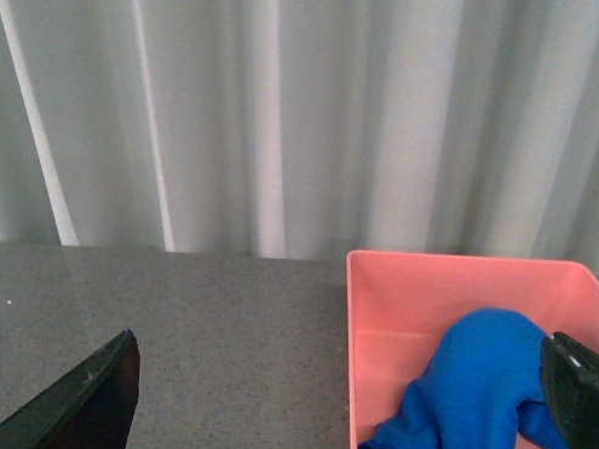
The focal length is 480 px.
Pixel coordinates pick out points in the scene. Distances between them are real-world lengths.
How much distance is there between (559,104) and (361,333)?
13.57 inches

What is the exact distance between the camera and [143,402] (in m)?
0.453

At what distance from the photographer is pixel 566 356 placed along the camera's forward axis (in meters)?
0.090

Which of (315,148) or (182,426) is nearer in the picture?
(182,426)

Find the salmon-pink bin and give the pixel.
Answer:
(437, 281)

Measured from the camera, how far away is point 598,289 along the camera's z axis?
1.539 feet

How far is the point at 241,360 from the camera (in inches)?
19.81

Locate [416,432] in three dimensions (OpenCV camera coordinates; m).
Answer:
(0.095, 0.169, 0.386)

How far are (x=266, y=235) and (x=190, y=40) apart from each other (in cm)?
26.9

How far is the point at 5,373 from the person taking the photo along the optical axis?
48.5 cm

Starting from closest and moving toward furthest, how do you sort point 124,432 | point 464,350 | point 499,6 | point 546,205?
point 124,432, point 464,350, point 499,6, point 546,205

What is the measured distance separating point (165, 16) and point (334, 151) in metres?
0.255

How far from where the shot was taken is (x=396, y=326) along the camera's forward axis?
54.4 centimetres

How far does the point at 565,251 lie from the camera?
2.249 ft

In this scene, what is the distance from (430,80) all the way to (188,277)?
0.387 meters

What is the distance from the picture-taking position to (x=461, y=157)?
62.3 cm

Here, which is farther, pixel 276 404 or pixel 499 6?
pixel 499 6

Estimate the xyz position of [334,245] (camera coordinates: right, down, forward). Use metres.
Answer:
(0.050, 0.030, 0.694)

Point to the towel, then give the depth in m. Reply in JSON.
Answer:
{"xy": [455, 419], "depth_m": 0.373}
